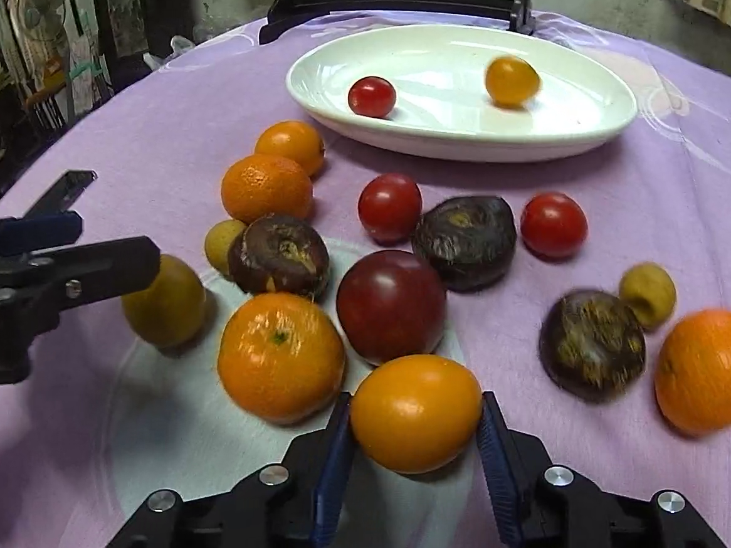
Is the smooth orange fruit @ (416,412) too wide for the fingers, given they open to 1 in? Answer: yes
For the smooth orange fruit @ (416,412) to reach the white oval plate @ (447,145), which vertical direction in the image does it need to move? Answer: up
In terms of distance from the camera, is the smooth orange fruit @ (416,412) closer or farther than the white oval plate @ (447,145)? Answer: closer
